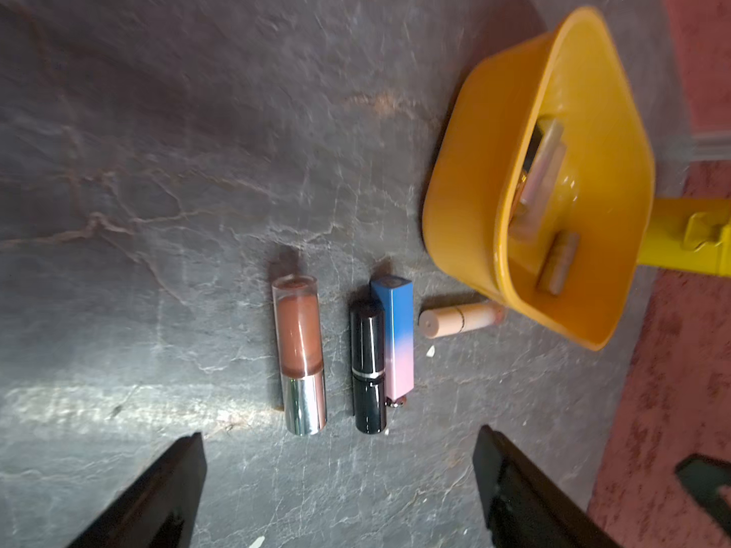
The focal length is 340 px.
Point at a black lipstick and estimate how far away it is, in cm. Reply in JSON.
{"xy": [367, 366], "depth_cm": 19.7}
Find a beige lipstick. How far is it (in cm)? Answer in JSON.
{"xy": [457, 320], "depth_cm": 24.4}
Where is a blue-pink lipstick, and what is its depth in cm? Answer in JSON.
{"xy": [397, 335], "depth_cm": 20.5}
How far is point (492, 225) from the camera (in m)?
0.173
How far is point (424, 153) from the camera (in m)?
0.222
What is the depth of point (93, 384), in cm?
13.3
